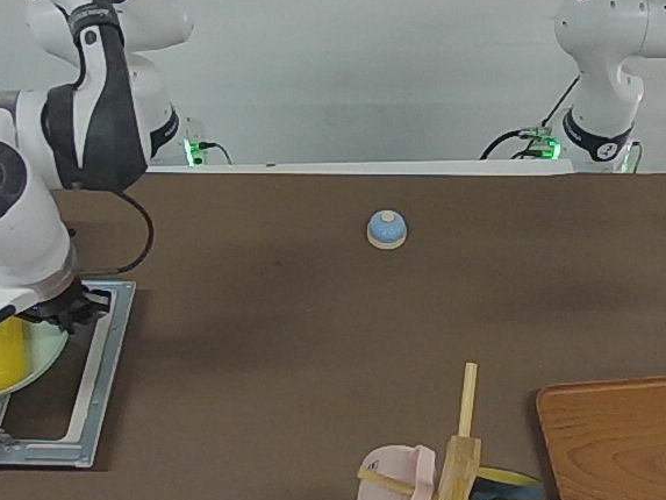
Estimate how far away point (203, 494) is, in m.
0.905
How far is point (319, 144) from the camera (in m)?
1.992
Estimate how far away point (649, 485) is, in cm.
91.6
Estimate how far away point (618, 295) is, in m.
1.098
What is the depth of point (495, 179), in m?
1.245
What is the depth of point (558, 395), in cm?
98.8
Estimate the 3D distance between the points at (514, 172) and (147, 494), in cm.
79.8
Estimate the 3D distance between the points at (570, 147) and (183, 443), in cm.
88.4
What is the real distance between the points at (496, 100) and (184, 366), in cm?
124.6
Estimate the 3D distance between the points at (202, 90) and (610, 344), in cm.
127.0
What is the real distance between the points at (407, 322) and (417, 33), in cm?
95.1
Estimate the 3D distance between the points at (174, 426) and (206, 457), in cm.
6.7
